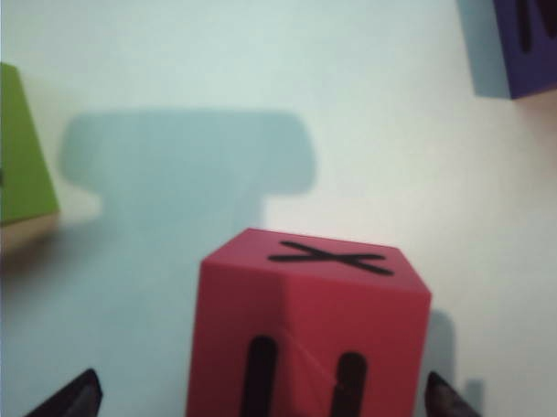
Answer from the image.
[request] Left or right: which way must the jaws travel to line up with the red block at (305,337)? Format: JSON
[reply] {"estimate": "right"}
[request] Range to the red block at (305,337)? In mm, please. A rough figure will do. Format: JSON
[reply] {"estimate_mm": 91}
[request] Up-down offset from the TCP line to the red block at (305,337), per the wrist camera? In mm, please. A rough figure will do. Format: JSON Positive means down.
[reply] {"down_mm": -13}
